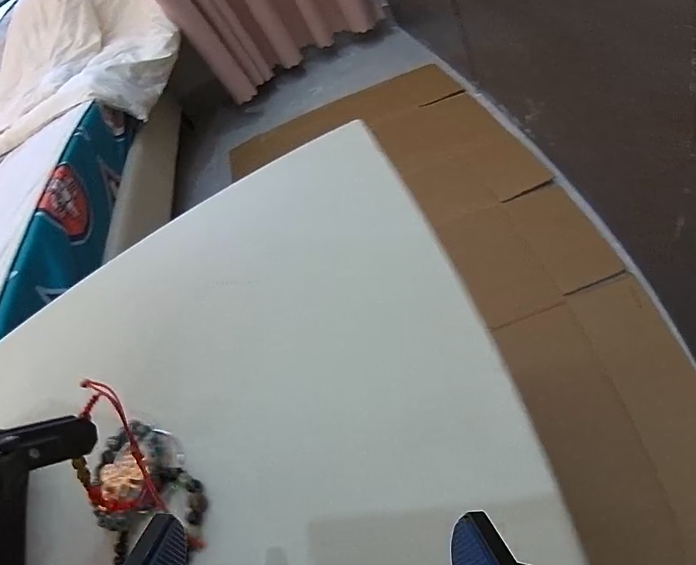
Q1. Is pixel 201,81 more in the foreground than pixel 105,167? True or false?
A1. false

Q2. Which one is closer to the lens, pixel 283,89 or pixel 507,89, in this image?
A2. pixel 507,89

Q3. How far off is pixel 581,42 from whoever took this picture, in inches?
A3. 22.6 in

Q4. Between pixel 201,81 and pixel 581,42, how far is it, in inches?
A4. 53.5 in

